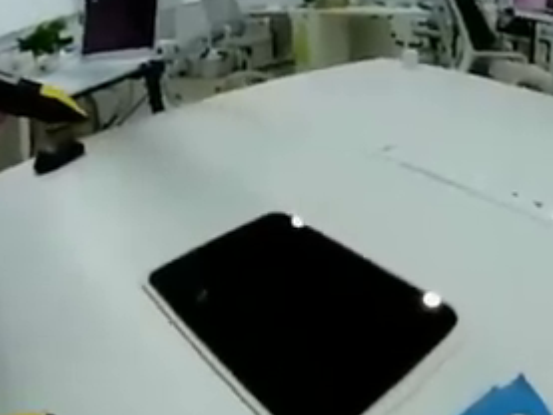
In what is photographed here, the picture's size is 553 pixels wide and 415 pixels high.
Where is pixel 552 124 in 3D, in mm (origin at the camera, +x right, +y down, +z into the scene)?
(519, -164, 660)

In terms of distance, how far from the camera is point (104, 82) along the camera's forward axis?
0.76 metres

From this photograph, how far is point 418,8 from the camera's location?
3684 mm

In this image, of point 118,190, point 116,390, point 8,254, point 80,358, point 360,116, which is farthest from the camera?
point 360,116

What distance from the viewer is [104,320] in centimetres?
32.7

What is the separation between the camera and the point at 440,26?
3.95 metres

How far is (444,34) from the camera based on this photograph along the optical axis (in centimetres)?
391.4

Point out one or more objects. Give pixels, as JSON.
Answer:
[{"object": "mirror", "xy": [300, 324]}]

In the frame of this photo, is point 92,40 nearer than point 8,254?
No

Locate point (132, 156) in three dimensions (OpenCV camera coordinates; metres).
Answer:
(-0.234, -0.085, 0.656)

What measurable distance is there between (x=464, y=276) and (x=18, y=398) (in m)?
0.38

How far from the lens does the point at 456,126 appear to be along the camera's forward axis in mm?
654

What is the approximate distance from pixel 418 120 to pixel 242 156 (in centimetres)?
31.5

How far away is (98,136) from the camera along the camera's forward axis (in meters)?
0.78

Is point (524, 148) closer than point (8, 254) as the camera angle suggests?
No

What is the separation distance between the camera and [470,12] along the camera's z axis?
187.5 centimetres

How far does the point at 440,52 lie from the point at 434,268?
4953 mm

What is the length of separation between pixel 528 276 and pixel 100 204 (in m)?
0.50
